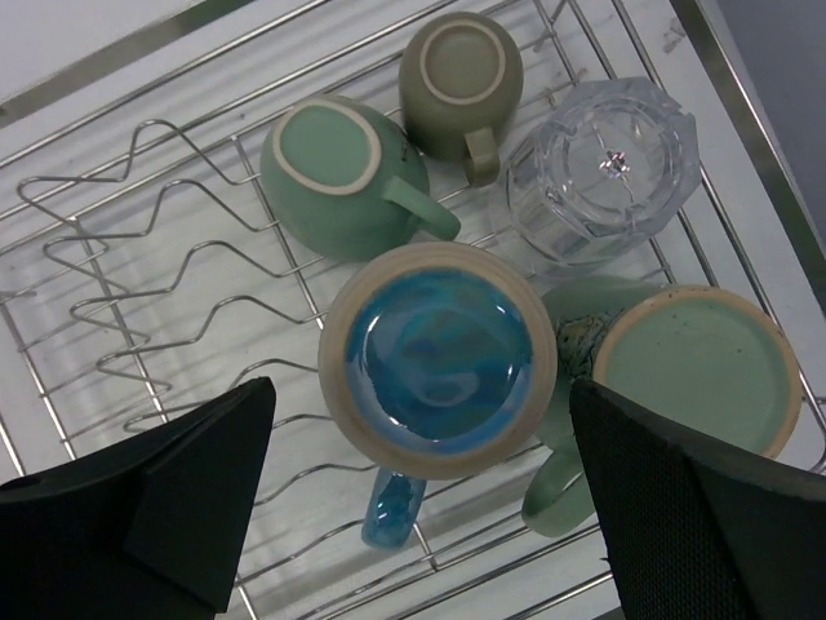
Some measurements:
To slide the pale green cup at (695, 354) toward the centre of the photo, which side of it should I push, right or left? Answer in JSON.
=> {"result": "right"}
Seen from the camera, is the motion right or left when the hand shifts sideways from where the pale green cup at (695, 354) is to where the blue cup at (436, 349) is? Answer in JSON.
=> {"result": "left"}
